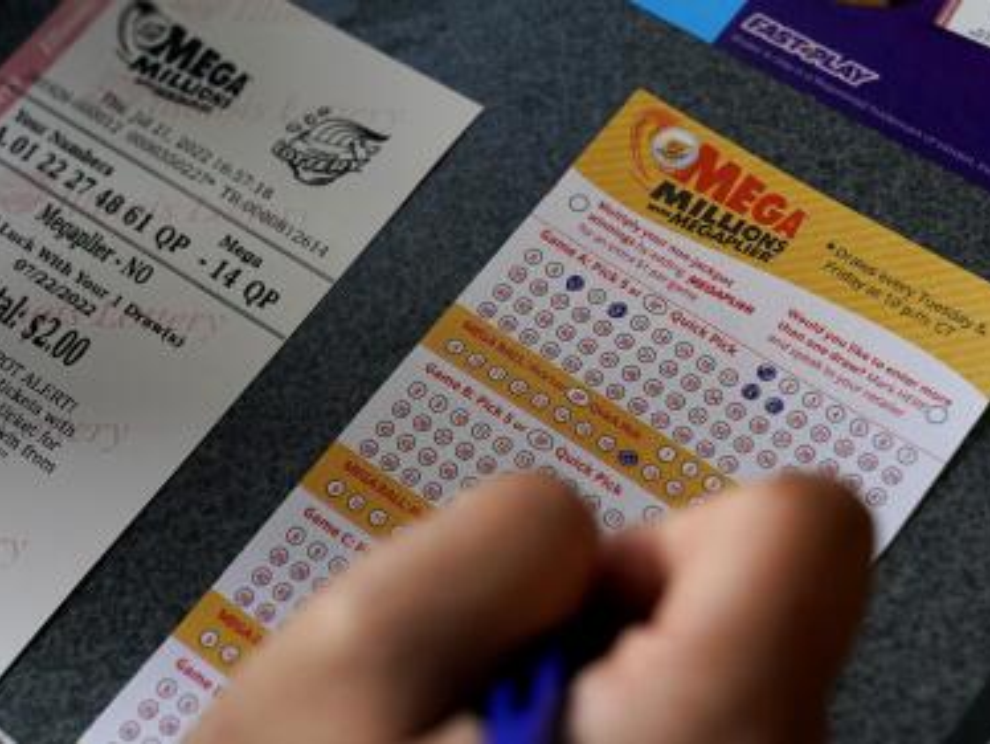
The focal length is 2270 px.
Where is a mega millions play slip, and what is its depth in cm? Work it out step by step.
Pixel: (633, 379)
Endpoints: (86, 737), (927, 252)
Size in pixels = sqrt((927 - 86)^2 + (737 - 252)^2) = 971 px
True size: about 13.5 cm
Distance from the camera = focal length * true size / size in pixels = 2270 * 13.5 / 971 = 31.6 cm
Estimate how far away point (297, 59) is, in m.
0.344
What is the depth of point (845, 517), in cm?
23.6
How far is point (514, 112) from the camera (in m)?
0.336
